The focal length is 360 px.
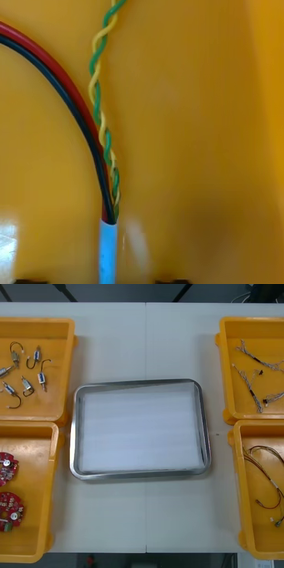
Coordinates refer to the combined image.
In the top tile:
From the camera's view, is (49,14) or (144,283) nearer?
(49,14)

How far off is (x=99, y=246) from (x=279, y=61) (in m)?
0.07

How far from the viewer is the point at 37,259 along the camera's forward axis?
0.11 m

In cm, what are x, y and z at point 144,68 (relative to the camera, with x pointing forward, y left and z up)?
(9.0, -0.1, 1.8)

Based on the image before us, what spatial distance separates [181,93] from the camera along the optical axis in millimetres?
93

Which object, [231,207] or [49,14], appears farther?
[231,207]

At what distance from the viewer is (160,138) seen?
0.10 meters

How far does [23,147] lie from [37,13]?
3.5cm

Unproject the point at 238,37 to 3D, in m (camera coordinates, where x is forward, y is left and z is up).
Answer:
(0.090, -0.024, 0.026)

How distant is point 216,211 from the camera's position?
0.360 feet

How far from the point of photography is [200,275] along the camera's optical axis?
0.12 meters

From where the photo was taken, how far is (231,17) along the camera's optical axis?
8.7 centimetres

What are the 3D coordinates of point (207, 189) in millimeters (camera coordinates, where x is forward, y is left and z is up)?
(106, -18, -13)

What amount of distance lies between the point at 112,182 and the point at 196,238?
32 mm

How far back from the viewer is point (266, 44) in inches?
3.50

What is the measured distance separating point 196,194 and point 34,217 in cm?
4.7

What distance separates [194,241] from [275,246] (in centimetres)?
2.6

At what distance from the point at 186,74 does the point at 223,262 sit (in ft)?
0.20

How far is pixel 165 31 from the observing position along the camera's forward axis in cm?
8.6

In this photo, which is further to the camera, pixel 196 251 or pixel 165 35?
pixel 196 251

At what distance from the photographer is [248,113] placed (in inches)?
3.87
